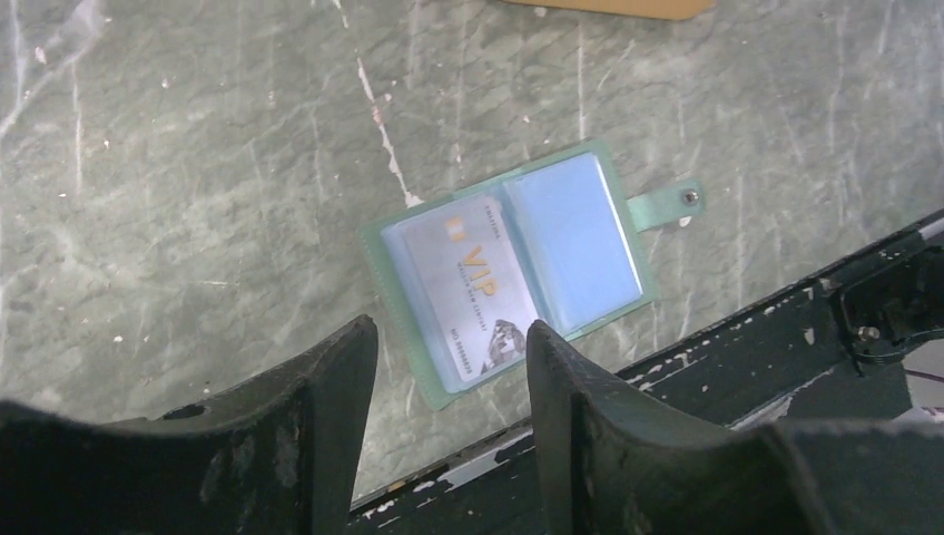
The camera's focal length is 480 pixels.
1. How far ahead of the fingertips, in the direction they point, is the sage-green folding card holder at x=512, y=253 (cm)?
9.4 centimeters
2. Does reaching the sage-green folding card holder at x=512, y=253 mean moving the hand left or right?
right
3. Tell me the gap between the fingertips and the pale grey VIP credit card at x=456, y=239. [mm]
109 millimeters
